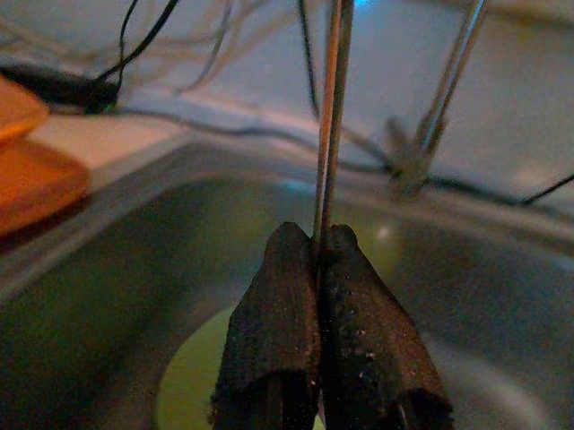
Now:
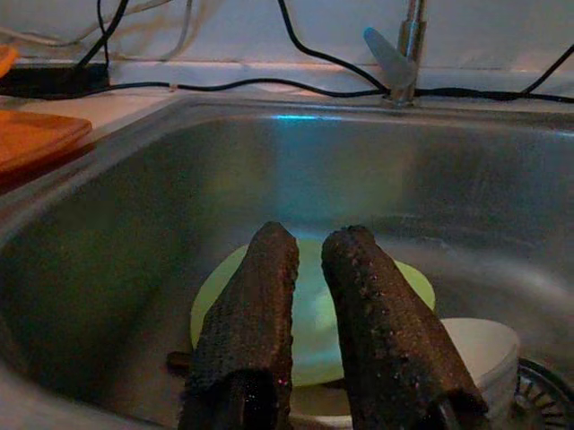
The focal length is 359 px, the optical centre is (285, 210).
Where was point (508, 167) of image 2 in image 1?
[501, 277]
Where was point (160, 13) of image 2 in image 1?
[186, 48]
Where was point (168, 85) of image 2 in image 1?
[178, 119]
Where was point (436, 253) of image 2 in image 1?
hidden
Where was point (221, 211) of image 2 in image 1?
[208, 265]
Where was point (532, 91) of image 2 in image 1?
[533, 202]
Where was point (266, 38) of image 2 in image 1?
[287, 95]
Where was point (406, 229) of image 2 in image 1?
hidden
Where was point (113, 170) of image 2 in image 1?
[108, 230]
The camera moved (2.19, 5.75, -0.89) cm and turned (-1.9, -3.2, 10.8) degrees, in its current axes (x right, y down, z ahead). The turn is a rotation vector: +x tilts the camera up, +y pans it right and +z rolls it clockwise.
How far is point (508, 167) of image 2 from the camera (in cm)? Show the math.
Same point in image 1: (501, 277)
Lens distortion: small
With the camera's turn undone = (501, 277) rotated by (1.9, 3.2, -10.8) degrees = (536, 222)
Shift in y = 222 - 167 = 55 px
Pixels from centre = 222 - 210 = 12 px
Depth = (focal length * move down - pixels from centre * move ahead) / shift = (359 * 5.75 - 12 * (-0.89)) / 55 = (2064.25 - (-10.68)) / 55 = 2074.93 / 55 = 37.7 cm
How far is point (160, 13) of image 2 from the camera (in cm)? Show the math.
Same point in image 1: (186, 48)
Lens distortion: small
With the camera's turn undone = (186, 48) rotated by (1.9, 3.2, -10.8) degrees = (176, 56)
Shift in y = 56 - 13 = 43 px
Pixels from centre = 56 - 210 = -154 px
Depth = (focal length * move down - pixels from centre * move ahead) / shift = (359 * 5.75 - (-154) * (-0.89)) / 43 = (2064.25 - 137.06) / 43 = 1927.19 / 43 = 44.8 cm
